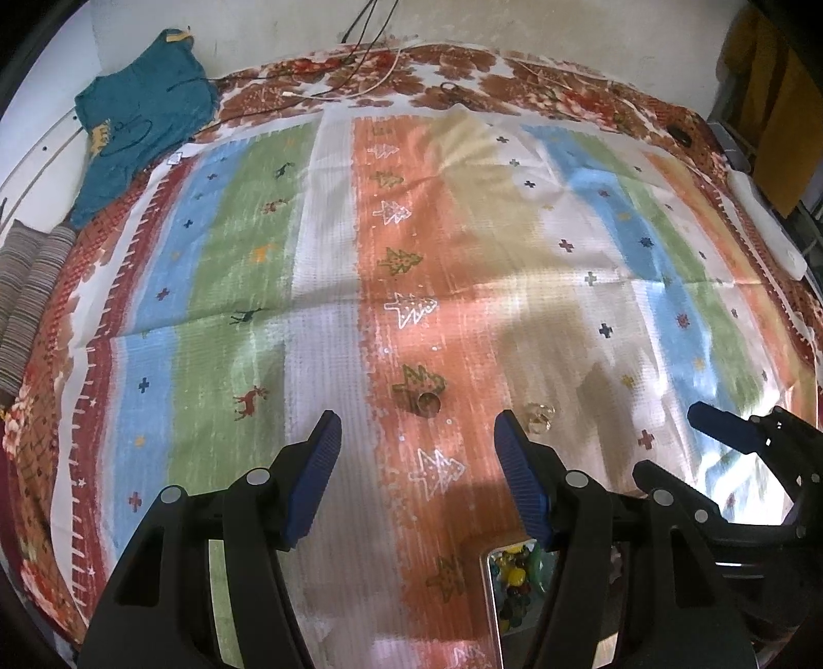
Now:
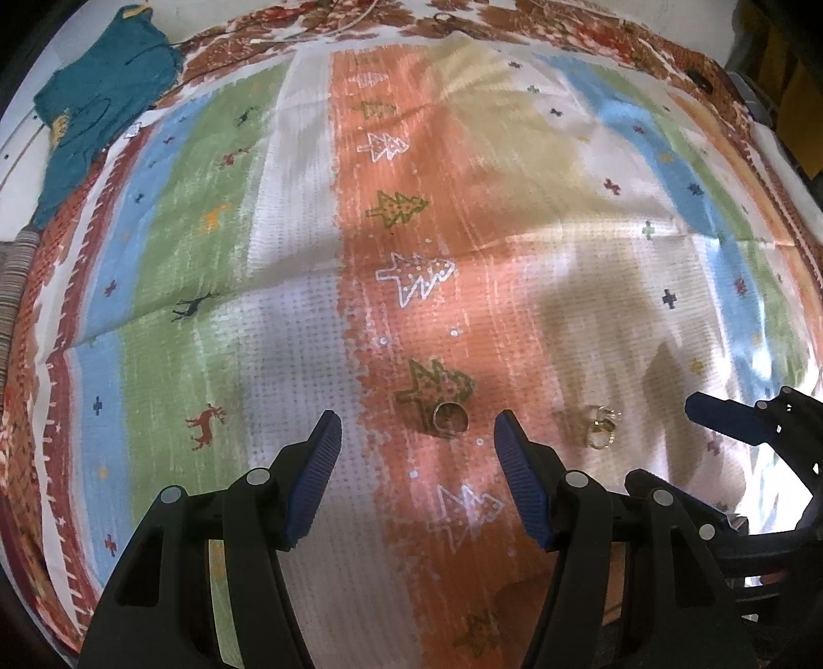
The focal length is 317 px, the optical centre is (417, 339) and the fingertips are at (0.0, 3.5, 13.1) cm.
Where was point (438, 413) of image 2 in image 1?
[421, 399]
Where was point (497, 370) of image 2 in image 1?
[463, 375]
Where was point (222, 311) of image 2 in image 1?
[274, 320]
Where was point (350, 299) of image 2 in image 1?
[366, 320]
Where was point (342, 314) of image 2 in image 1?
[360, 330]
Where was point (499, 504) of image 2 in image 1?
[462, 467]
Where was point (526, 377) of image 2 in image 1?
[484, 381]
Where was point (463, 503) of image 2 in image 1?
[436, 463]
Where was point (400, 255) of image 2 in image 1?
[400, 294]
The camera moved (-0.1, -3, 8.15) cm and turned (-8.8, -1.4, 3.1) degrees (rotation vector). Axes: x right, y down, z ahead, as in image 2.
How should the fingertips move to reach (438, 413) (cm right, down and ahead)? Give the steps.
In image 1: (421, 399)
Lens distortion: small
Without the rotation = (421, 399) rotated by (8.8, 1.4, -3.1) degrees = (431, 349)
Parallax in y = 349 − 413 = -64 px
Pixels from centre = 349 − 339 = 10 px
Depth = (focal length × move down − pixels from centre × move ahead) ÷ parallax = (317 × (-3) − 10 × 8.15) ÷ (-64) = (-951 − 81.5) ÷ (-64) = -1032.5 ÷ (-64) = 16.1 cm
Right of the camera = (x − centre x) × depth ÷ focal length = (438 − 417) × 16.1 ÷ 317 = 1.1 cm
Down from the camera = (y − centre y) × depth ÷ focal length = (413 − 339) × 16.1 ÷ 317 = 3.8 cm
Offset = (right, down, depth) − fingertips = (1.1, 3.8, 16.1) − (0.0, 3.5, 13.1) = (1.1, 0.3, 3.0) cm
Between the fingers? no
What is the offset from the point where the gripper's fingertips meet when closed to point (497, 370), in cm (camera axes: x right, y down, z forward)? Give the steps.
In image 1: (463, 375)
Lens distortion: small
Without the rotation = (463, 375) rotated by (8.8, 1.4, -3.1) degrees = (471, 323)
Parallax in y = 323 − 370 = -47 px
Pixels from centre = 323 − 339 = -16 px
Depth = (focal length × move down − pixels from centre × move ahead) ÷ parallax = (317 × (-3) − (-16) × 8.15) ÷ (-47) = (-951 − (-130.4)) ÷ (-47) = -820.6 ÷ (-47) = 17.5 cm
Right of the camera = (x − centre x) × depth ÷ focal length = (497 − 417) × 17.5 ÷ 317 = 4.4 cm
Down from the camera = (y − centre y) × depth ÷ focal length = (370 − 339) × 17.5 ÷ 317 = 1.7 cm
Offset = (right, down, depth) − fingertips = (4.4, 1.7, 17.5) − (0.0, 3.5, 13.1) = (4.4, -1.8, 4.4) cm
Between the fingers? no
